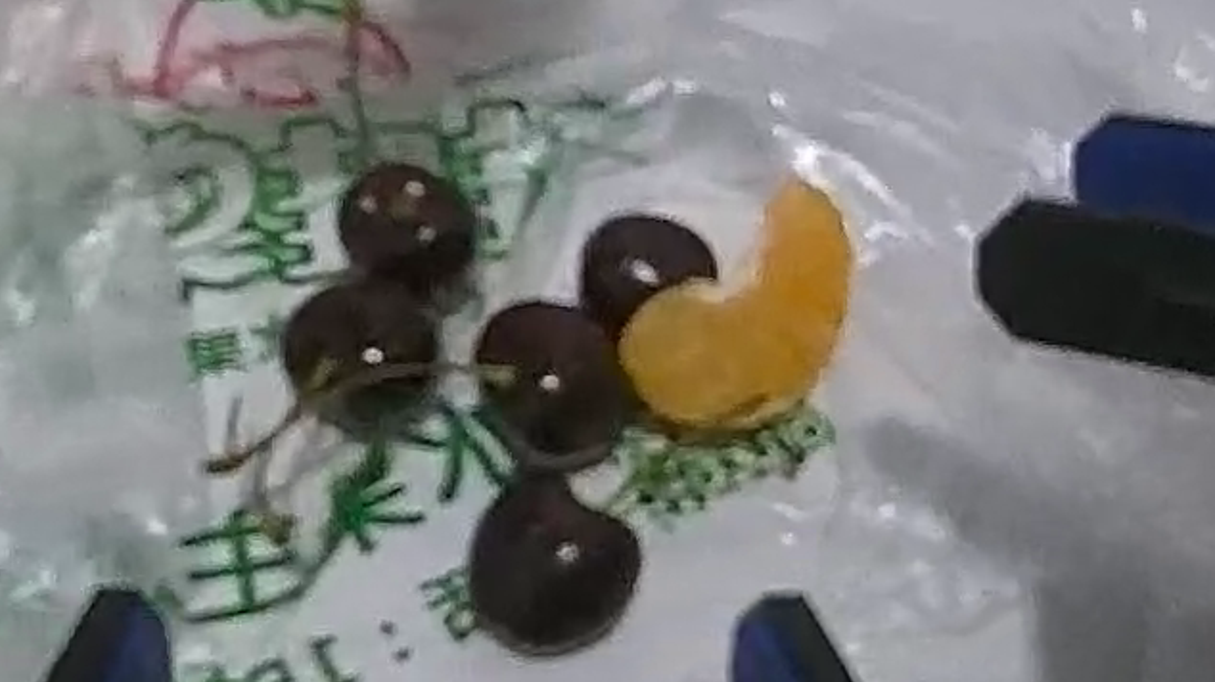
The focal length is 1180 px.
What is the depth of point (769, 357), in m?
0.197
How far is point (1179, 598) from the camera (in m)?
0.181
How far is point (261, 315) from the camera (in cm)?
23.1
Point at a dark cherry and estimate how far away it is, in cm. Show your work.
Position in the image: (549, 562)
Edge pixels: (480, 524), (618, 622)
Apparent size = √((618 − 480)² + (622 − 524)²) = 169 px
Actual size ≈ 2.6 cm
Depth = focal length × actual size / apparent size = 1180 × 2.6 / 169 = 18.2 cm
